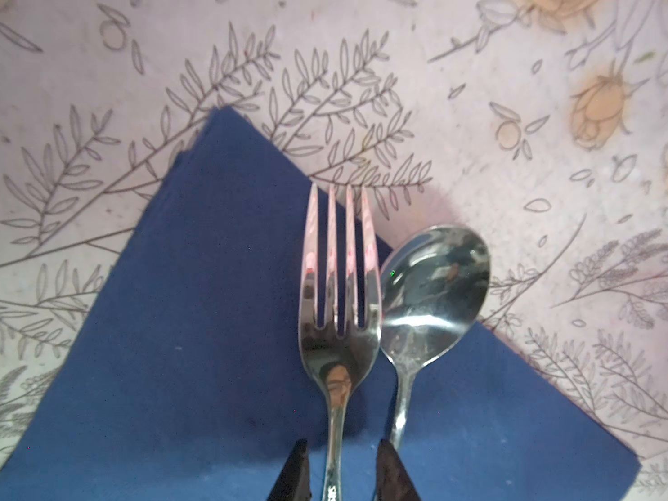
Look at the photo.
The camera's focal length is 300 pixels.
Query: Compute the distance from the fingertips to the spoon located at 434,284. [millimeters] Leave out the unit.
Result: 58
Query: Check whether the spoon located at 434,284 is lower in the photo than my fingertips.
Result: no
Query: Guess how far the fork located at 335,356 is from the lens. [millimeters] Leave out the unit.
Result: 87
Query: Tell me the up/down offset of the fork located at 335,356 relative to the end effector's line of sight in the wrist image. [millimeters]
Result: 31 up
